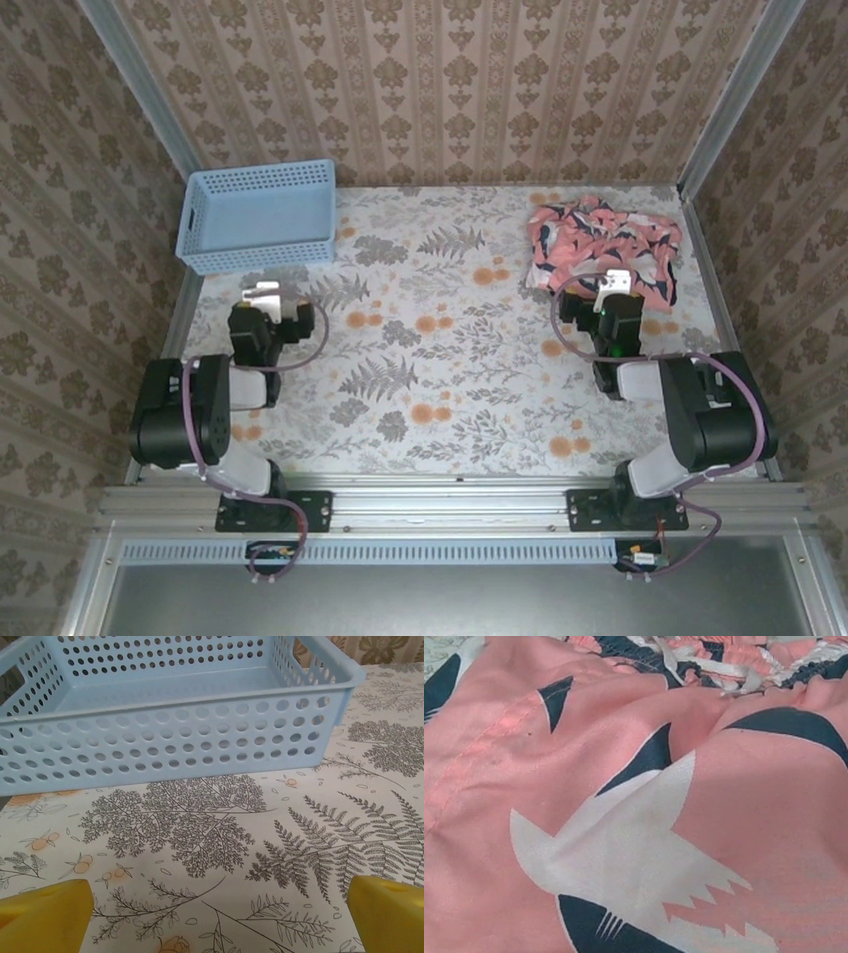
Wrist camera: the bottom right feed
camera-to-pink shark-print shorts at pixel (666, 827) distance (cm): 13.3
point (748, 689) distance from viewpoint (cm): 21.0
further back: point (437, 817) or point (716, 894): point (437, 817)
estimated 3D distance, the pink shark-print shorts at pixel (666, 827) to point (748, 689) (cm): 10.3
estimated depth of point (612, 675) (cm): 18.9
